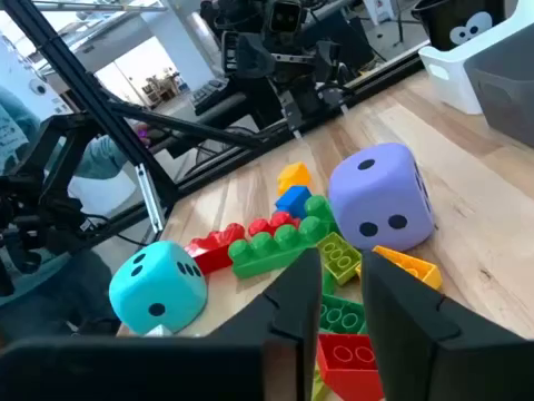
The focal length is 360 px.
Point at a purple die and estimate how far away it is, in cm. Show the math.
Pixel: (383, 208)
Endpoints: (334, 216), (424, 186)
Span in the image = √((424 − 334)² + (216 − 186)²) = 95 px
Actual span ≈ 8.4 cm
Distance from the camera = focal length × actual span ÷ span in the image = 360 × 8.4 ÷ 95 = 31.8 cm
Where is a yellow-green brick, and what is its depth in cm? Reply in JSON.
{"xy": [339, 258], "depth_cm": 34.2}
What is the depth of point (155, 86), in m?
4.742
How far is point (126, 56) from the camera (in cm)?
453.2
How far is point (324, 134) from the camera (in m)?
0.686
